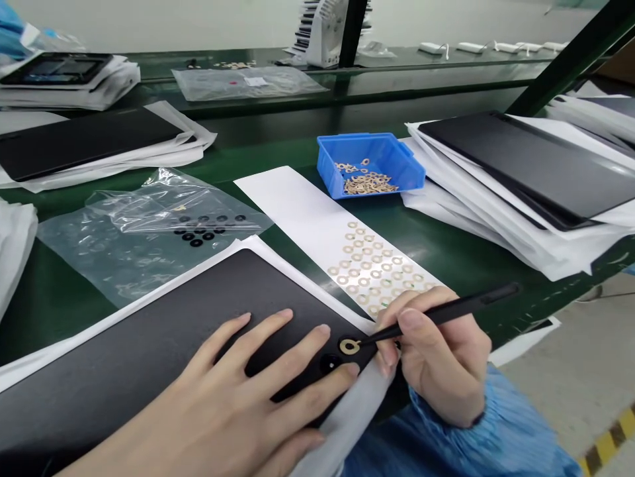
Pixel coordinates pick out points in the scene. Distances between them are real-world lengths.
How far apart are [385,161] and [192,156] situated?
0.327 metres

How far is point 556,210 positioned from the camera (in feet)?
0.696

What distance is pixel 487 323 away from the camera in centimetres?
22.0

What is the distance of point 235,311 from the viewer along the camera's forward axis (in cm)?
15.7

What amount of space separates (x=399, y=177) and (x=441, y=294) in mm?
247

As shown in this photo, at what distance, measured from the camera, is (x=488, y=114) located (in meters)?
0.316

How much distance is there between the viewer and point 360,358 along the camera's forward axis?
0.148m

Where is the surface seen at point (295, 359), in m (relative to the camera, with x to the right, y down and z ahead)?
(-0.013, 0.091, 0.117)

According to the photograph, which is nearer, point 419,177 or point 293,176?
point 419,177

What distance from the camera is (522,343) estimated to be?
64.7cm

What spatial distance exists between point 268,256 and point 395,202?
0.231 meters

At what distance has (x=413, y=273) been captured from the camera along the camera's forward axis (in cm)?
24.6

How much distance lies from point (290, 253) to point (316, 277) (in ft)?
0.162

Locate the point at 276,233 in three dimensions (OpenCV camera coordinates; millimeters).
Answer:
(-53, -9, 263)

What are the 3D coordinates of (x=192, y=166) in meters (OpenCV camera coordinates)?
(-0.233, -0.178, 0.373)

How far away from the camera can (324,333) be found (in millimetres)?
148

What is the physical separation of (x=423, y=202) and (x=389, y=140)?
0.139 meters

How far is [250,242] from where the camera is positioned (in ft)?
0.690

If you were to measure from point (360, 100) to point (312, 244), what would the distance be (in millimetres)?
723
